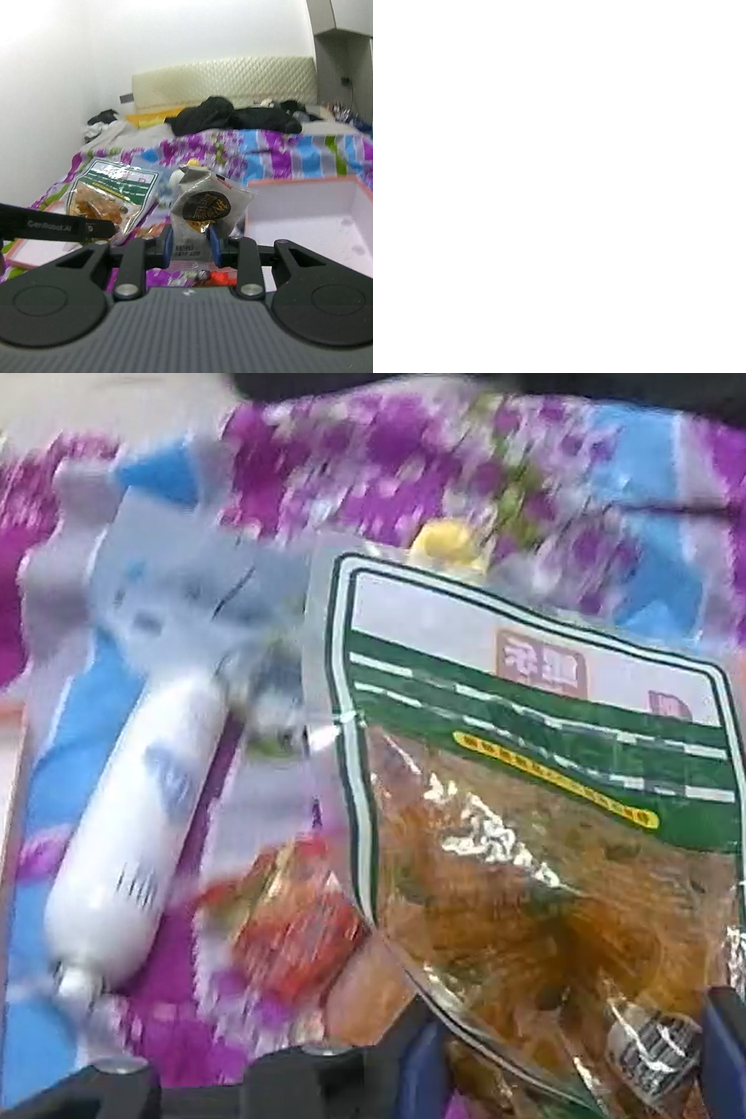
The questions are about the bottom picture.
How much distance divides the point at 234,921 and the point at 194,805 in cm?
8.0

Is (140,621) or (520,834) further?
(140,621)

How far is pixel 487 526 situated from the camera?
2.284 ft

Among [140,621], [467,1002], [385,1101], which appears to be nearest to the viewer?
[385,1101]

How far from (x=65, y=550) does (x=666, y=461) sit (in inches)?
19.32

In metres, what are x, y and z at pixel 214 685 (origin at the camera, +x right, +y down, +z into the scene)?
(-0.101, -0.039, 0.585)

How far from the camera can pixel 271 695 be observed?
0.61 meters

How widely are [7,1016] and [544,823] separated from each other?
1.226 feet

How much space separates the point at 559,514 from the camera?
27.54 inches

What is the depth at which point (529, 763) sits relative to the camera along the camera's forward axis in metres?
0.17

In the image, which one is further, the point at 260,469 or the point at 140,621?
the point at 260,469

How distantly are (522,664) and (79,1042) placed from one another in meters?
0.34

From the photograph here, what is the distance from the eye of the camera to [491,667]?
18.6 cm

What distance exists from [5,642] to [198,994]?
37.2cm

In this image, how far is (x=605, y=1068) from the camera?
5.56 inches

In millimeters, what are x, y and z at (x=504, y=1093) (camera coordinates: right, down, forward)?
(19, 55, 141)

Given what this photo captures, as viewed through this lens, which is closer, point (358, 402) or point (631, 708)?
point (631, 708)

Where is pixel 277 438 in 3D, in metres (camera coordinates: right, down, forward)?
(-0.081, -0.237, 0.700)

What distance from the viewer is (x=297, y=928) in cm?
46.7

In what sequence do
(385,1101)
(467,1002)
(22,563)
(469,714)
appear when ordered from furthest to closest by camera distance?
1. (22,563)
2. (469,714)
3. (467,1002)
4. (385,1101)

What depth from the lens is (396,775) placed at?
15.6 centimetres

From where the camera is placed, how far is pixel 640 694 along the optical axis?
19.7 cm

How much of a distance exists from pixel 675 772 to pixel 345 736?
73mm
